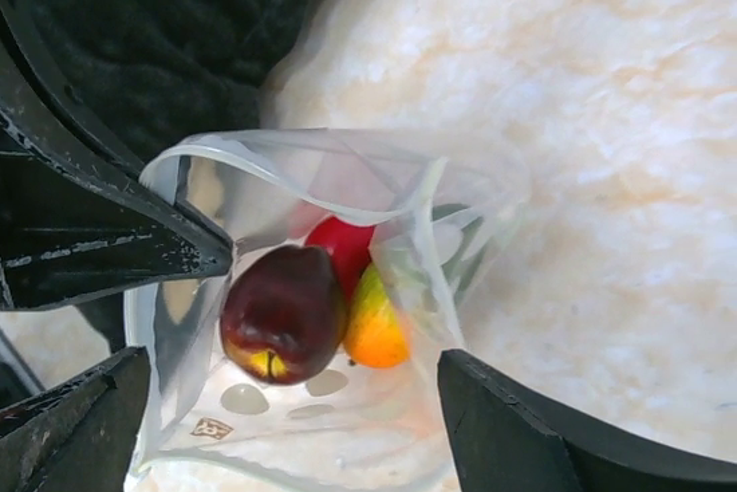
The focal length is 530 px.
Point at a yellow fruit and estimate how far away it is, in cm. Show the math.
Pixel: (375, 342)
Endpoints: (355, 292), (384, 368)
Span in pixels = sqrt((384 - 355)**2 + (368 - 292)**2) = 81 px
Physical span ~ 5.0 cm
Depth = focal length * physical span / span in pixels = 530 * 5.0 / 81 = 32.7 cm
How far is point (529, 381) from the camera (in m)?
0.368
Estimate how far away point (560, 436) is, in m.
0.084
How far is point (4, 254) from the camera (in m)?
0.162
